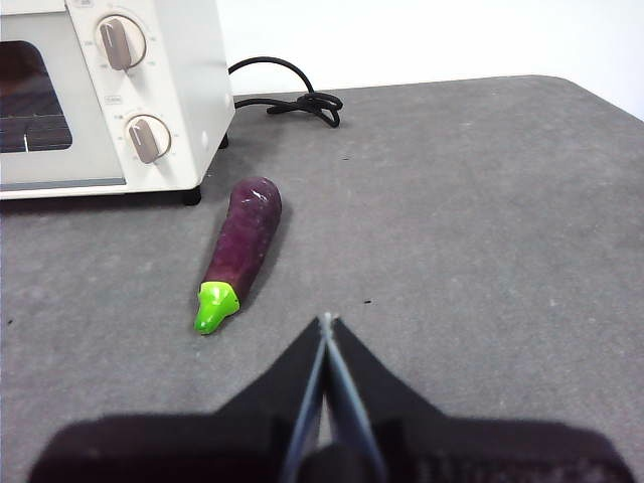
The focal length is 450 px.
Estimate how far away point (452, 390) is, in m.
0.252
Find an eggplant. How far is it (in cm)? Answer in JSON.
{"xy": [249, 226], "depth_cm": 34.0}
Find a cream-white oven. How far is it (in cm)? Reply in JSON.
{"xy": [117, 105], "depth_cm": 36.4}
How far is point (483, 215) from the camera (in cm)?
40.4
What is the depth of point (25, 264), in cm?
37.3
